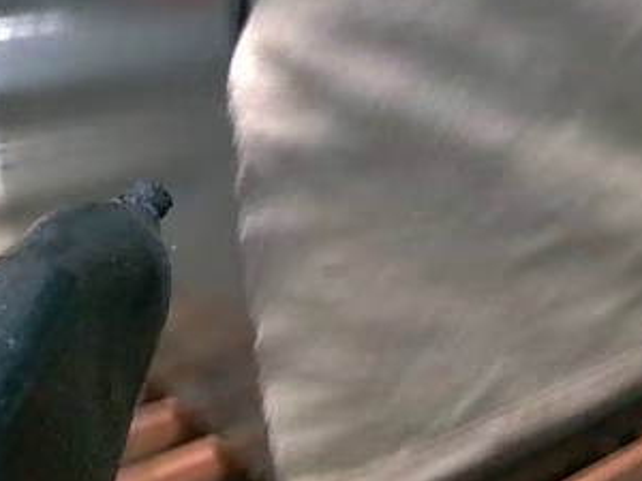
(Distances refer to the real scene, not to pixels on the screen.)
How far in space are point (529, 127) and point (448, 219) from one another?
5.0 centimetres

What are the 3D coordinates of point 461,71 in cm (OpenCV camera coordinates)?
(5.1, -6.1, 30.8)

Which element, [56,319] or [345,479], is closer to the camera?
[56,319]

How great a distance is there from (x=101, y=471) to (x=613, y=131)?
0.314 m

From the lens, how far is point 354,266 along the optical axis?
1.017ft

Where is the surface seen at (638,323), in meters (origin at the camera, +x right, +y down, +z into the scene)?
(0.144, 0.038, 0.393)

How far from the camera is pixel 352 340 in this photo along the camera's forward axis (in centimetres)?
31.7

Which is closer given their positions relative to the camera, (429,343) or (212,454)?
(429,343)

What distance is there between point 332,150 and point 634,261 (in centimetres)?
16.6

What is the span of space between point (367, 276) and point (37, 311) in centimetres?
24.6

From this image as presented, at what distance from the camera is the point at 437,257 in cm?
32.6

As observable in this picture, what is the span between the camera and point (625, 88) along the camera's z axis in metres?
0.355

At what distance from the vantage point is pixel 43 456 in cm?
7.0

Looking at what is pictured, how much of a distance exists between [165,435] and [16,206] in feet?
1.106

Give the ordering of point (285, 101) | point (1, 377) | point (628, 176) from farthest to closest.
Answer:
point (628, 176) → point (285, 101) → point (1, 377)

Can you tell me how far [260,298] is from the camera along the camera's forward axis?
306 mm

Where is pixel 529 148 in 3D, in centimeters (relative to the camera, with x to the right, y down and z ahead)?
(8.1, -3.6, 33.5)

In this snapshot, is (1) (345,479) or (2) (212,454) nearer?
(1) (345,479)

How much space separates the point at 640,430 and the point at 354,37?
0.854 feet

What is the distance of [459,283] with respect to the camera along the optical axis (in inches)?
13.13

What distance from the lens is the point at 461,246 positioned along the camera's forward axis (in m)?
0.330

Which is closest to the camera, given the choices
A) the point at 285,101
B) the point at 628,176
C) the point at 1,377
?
the point at 1,377

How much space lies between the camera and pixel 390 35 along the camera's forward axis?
29.0 cm
